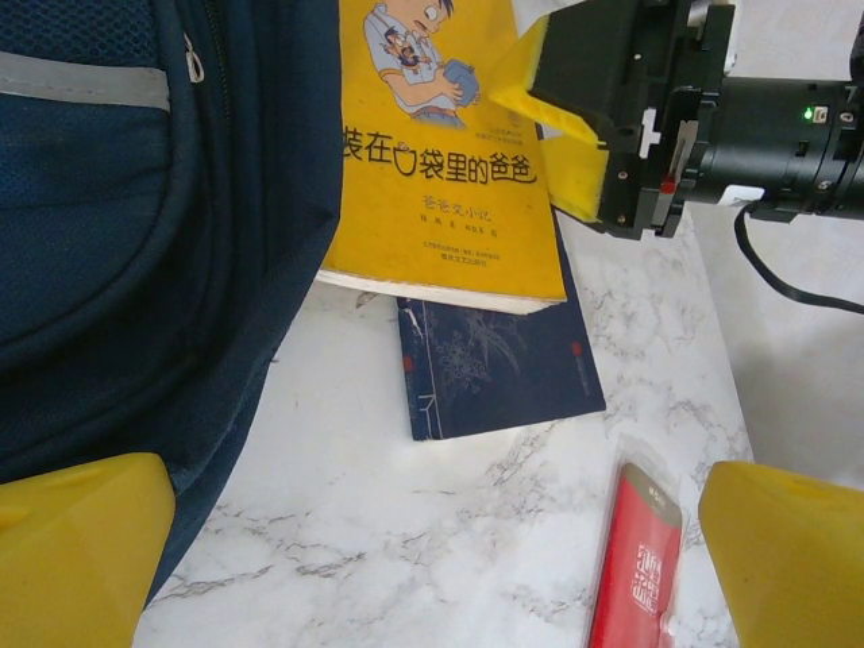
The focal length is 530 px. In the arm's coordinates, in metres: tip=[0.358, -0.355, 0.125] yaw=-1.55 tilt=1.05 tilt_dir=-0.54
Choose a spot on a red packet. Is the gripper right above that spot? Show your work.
Red packet: pixel (637, 567)
Spot straight below the gripper: (233, 484)
Gap right in the image ~ 0.262 m
Gap up in the image ~ -0.044 m
Image right, in the arm's axes = (cos(yaw), sin(yaw)) = (cos(-1.55), sin(-1.55)) = (0.021, -1.000)
Image up, in the arm's axes = (-sin(yaw), cos(yaw)) = (1.000, 0.021)
Move = gap right * image right + gap up * image up = 0.262 * (0.021, -1.000) + (-0.044) * (1.000, 0.021) = (-0.038, -0.263) m
Goal = tip + move = (0.358, -0.355) + (-0.038, -0.263) = (0.320, -0.618) m
Length of the move = sqrt((-0.038)**2 + (-0.263)**2) = 0.266 m
Lined up (within 0.02 m)? 0.266 >= 0.02, so no
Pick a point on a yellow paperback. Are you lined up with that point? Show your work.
Yellow paperback: pixel (446, 176)
Spot straight below the gripper: (233, 484)
Gap right in the image ~ 0.081 m
Gap up in the image ~ 0.139 m
Image right, in the arm's axes = (cos(yaw), sin(yaw)) = (cos(-1.55), sin(-1.55)) = (0.021, -1.000)
Image up, in the arm's axes = (-sin(yaw), cos(yaw)) = (1.000, 0.021)
Move = gap right * image right + gap up * image up = 0.081 * (0.021, -1.000) + 0.139 * (1.000, 0.021) = (0.141, -0.078) m
Goal = tip + move = (0.358, -0.355) + (0.141, -0.078) = (0.499, -0.433) m
Length of the move = sqrt(0.141**2 + (-0.078)**2) = 0.161 m
Lined up (within 0.02 m)? 0.161 >= 0.02, so no
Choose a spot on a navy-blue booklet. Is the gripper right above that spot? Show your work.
Navy-blue booklet: pixel (500, 365)
Spot straight below the gripper: (233, 484)
Gap right in the image ~ 0.133 m
Gap up in the image ~ 0.060 m
Image right, in the arm's axes = (cos(yaw), sin(yaw)) = (cos(-1.55), sin(-1.55)) = (0.021, -1.000)
Image up, in the arm's axes = (-sin(yaw), cos(yaw)) = (1.000, 0.021)
Move = gap right * image right + gap up * image up = 0.133 * (0.021, -1.000) + 0.060 * (1.000, 0.021) = (0.063, -0.132) m
Goal = tip + move = (0.358, -0.355) + (0.063, -0.132) = (0.421, -0.487) m
Length of the move = sqrt(0.063**2 + (-0.132)**2) = 0.146 m
Lined up (within 0.02 m)? 0.146 >= 0.02, so no
